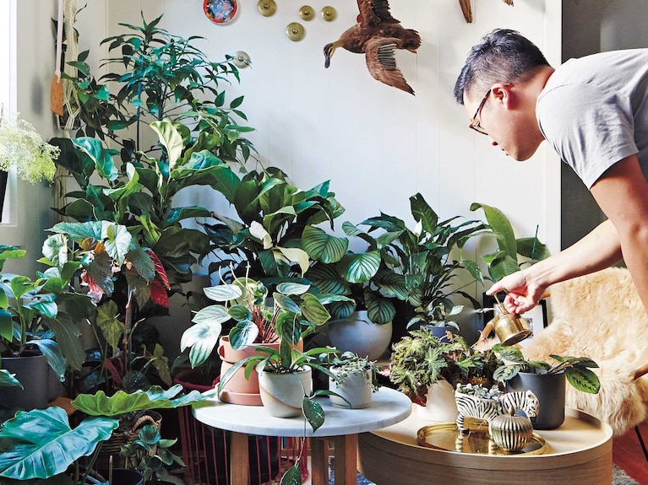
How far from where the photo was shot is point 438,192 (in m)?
3.49

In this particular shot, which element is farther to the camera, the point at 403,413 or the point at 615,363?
the point at 615,363

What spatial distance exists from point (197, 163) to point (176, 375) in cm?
83

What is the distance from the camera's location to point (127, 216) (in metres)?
2.41

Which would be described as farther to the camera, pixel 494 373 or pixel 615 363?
pixel 615 363

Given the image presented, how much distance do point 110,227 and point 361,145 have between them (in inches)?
73.7

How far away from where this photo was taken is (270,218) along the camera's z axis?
255 centimetres

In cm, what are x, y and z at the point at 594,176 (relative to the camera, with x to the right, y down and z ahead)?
(49, -12, 117)

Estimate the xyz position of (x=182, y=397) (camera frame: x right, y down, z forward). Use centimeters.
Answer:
(-33, 36, 148)

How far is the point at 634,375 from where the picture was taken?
2.45 metres

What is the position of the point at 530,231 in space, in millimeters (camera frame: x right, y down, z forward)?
(1121, -60, 3510)

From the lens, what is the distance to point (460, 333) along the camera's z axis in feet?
10.5

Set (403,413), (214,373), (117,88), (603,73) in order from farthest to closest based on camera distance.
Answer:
(117,88)
(214,373)
(403,413)
(603,73)

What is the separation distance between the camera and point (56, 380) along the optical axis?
1.95 meters

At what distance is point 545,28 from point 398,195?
120 centimetres

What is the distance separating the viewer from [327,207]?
2.79 metres

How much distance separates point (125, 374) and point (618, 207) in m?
1.61

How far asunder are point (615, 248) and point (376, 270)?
4.35 ft

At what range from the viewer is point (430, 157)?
3.49 meters

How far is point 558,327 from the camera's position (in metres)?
2.96

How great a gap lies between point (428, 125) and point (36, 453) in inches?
109

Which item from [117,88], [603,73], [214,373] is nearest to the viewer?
[603,73]

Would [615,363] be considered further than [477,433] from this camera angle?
Yes
